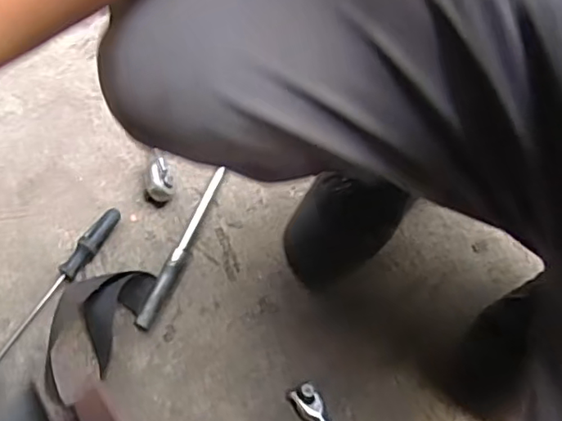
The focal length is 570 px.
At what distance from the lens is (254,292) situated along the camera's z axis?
26.88 inches

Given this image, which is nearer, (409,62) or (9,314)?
(409,62)

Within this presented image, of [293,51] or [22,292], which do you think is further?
[22,292]

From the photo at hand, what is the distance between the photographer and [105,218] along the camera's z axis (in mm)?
674

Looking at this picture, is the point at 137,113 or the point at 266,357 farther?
the point at 266,357

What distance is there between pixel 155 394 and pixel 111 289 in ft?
0.408

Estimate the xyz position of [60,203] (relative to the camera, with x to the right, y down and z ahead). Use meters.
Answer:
(-0.292, -0.008, 0.707)

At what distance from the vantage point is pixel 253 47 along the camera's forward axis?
0.302 meters

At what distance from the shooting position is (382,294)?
70.7cm

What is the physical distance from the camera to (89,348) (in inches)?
24.45

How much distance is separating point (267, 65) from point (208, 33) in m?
0.036

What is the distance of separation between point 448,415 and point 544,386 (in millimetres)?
224

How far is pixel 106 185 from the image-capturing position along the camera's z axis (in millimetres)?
721

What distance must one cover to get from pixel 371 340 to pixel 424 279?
0.329 feet

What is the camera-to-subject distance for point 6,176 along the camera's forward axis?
713mm

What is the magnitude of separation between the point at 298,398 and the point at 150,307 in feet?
0.602

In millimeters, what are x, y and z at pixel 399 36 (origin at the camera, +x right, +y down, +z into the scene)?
(60, -93, 316)

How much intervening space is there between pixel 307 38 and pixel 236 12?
40 millimetres

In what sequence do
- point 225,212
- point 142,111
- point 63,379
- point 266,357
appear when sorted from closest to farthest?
1. point 142,111
2. point 63,379
3. point 266,357
4. point 225,212

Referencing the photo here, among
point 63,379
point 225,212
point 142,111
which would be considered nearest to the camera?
point 142,111

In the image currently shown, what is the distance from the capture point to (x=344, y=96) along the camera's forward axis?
1.053ft

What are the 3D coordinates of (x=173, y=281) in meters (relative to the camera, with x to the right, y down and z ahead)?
(-0.131, 0.086, 0.675)

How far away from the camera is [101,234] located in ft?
2.168
